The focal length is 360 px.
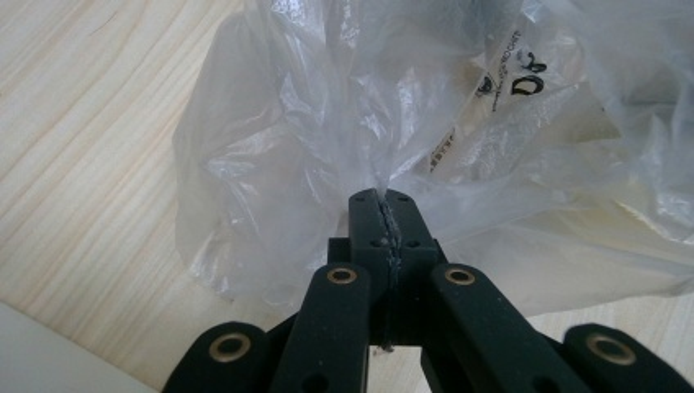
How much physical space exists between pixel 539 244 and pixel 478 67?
0.10m

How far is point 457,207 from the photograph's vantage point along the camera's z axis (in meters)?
0.17

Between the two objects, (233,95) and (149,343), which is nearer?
(149,343)

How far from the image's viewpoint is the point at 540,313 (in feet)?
0.55

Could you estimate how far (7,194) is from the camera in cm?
17.3

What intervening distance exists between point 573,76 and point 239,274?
191 mm

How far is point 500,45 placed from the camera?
0.596ft

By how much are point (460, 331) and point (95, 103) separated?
21.3 cm

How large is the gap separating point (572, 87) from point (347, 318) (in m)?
0.18

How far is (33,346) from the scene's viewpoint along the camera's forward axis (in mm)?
153

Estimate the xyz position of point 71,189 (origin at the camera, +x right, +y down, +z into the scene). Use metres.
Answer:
(-0.137, -0.004, 0.175)

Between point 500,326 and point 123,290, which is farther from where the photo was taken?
point 123,290

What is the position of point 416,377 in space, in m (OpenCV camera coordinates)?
(0.030, 0.079, 0.155)

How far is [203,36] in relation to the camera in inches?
7.94

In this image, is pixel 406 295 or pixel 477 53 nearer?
pixel 406 295

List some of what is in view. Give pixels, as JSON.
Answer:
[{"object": "film", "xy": [459, 123]}]

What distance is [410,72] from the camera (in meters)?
0.18

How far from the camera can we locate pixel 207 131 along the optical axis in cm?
17.9
